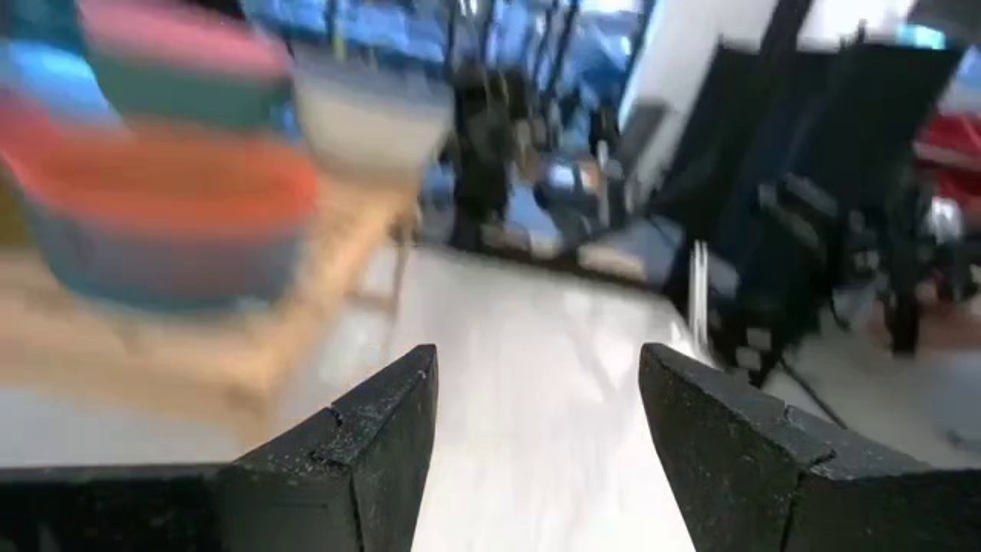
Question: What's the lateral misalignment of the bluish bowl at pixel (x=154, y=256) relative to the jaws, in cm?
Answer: That's 15.1 cm to the left.

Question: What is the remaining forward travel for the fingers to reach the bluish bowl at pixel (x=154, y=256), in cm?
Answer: Around 9.6 cm to go.

